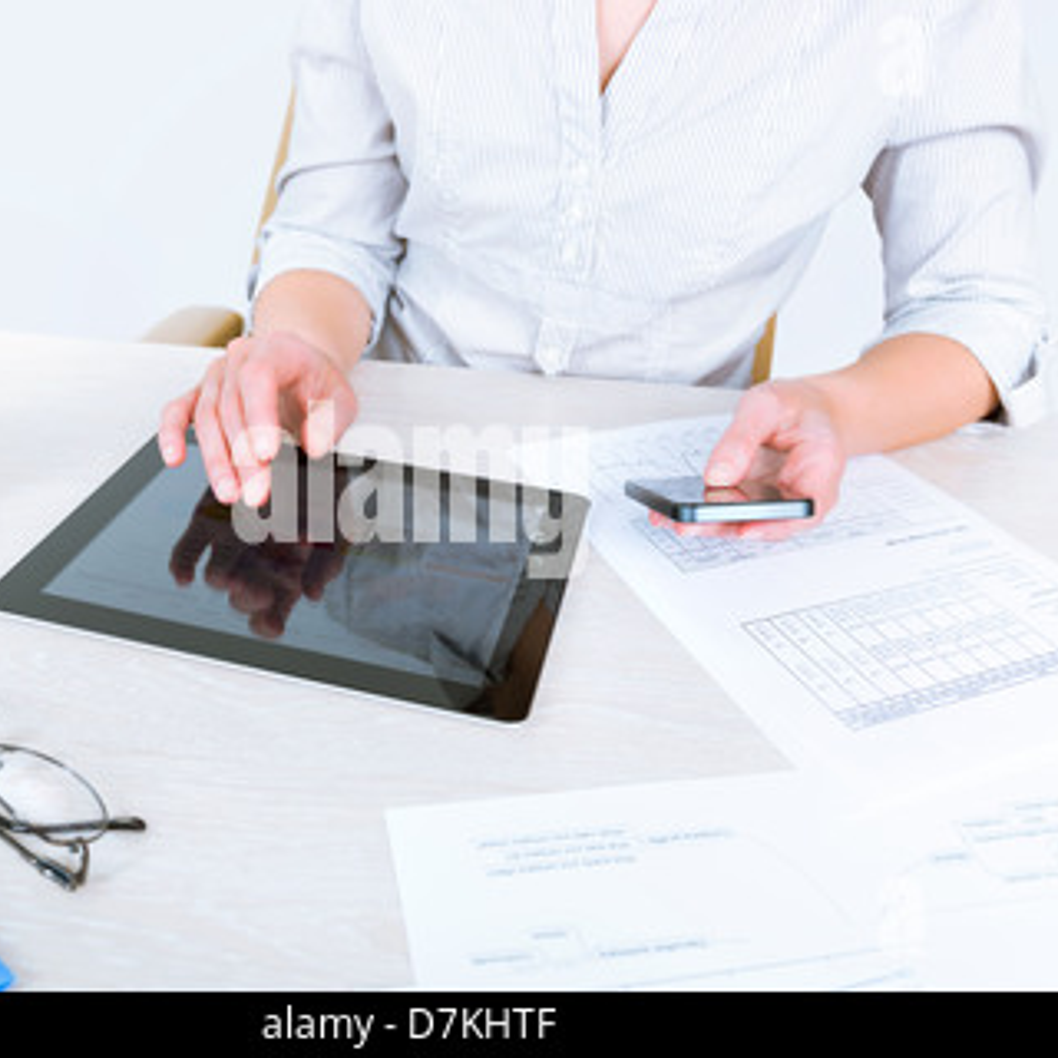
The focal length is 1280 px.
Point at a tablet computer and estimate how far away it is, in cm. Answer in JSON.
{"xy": [322, 573], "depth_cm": 61.4}
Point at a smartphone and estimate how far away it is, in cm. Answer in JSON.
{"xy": [719, 500], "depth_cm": 62.9}
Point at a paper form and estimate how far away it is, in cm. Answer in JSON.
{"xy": [639, 894], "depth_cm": 47.5}
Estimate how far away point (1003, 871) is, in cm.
48.3
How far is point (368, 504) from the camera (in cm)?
66.6
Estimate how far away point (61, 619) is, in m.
0.583
